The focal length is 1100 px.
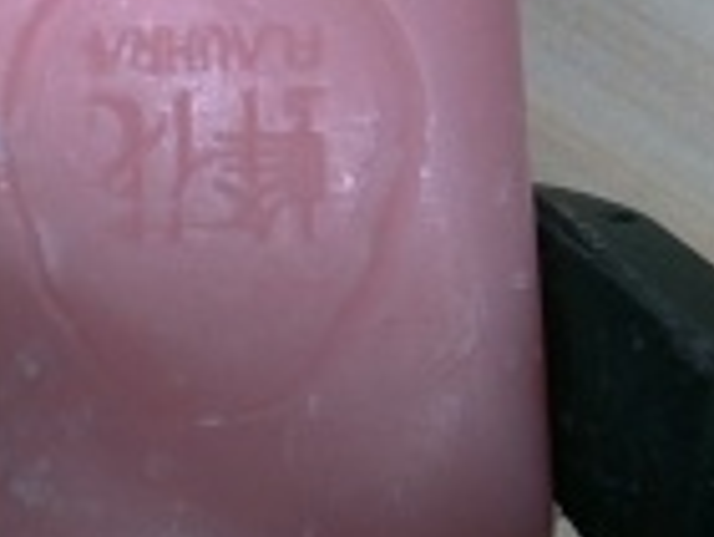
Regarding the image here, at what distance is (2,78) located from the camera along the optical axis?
0.08m

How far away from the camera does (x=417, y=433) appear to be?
0.09 meters

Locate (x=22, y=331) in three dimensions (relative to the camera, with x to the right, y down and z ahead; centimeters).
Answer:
(-2.5, 0.5, 8.1)

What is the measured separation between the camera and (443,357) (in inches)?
3.40

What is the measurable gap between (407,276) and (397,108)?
13mm

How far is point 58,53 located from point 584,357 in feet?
0.15

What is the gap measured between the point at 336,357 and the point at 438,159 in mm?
17

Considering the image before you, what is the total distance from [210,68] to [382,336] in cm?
2.4

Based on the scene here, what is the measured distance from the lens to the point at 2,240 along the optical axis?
0.08 metres

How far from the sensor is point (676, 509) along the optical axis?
0.08 meters

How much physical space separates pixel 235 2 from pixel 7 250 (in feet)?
0.08

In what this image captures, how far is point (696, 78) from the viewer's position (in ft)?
0.52

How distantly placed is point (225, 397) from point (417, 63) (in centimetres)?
2.9

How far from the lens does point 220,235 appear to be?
82 mm

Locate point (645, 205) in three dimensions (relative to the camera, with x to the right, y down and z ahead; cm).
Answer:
(3.8, -0.9, 16.1)

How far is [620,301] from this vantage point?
0.09m

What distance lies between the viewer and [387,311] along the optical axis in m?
0.09

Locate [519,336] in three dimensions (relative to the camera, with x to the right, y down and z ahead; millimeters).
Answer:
(12, 5, 90)
